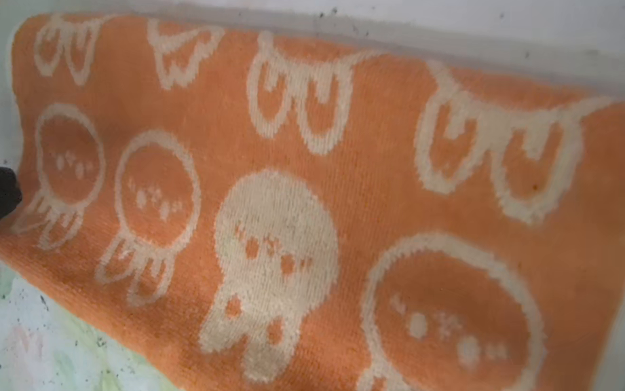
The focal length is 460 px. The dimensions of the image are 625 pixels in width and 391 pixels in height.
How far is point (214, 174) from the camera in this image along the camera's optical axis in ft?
0.543

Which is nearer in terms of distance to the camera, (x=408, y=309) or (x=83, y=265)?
(x=408, y=309)

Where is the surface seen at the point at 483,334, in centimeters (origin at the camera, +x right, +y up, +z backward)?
(4.5, -3.5, -12.4)

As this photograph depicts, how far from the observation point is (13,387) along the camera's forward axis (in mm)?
252

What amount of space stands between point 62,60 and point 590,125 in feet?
0.650

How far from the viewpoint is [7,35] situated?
25.8 cm

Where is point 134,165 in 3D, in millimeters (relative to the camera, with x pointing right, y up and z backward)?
(-75, 11, -186)

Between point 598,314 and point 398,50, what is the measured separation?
0.295 ft

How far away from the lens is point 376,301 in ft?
0.453

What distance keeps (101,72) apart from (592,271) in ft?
0.599

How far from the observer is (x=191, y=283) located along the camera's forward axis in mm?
170

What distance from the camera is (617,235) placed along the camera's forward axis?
10.8 cm

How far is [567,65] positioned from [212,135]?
11.2cm

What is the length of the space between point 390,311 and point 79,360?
0.175 meters

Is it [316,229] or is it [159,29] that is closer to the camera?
[316,229]

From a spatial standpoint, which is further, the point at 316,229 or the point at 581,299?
the point at 316,229

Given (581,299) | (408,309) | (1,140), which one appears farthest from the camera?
(1,140)

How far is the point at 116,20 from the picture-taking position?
182mm

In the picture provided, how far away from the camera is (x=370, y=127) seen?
0.134 m

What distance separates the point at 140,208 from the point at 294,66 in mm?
88

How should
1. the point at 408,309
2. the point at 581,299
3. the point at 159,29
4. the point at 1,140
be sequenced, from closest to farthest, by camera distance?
the point at 581,299 < the point at 408,309 < the point at 159,29 < the point at 1,140

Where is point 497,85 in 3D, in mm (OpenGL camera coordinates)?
(46, 25, -120)

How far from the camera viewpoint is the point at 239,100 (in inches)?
6.15
